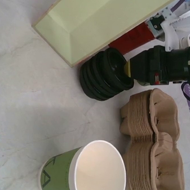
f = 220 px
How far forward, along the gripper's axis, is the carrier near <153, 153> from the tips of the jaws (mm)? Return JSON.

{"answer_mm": 221}

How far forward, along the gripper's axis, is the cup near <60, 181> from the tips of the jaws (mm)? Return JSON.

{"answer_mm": 123}

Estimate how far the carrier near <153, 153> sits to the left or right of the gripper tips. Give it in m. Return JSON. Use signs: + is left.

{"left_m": -0.09}

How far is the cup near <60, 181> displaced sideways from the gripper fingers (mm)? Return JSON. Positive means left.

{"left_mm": 53}

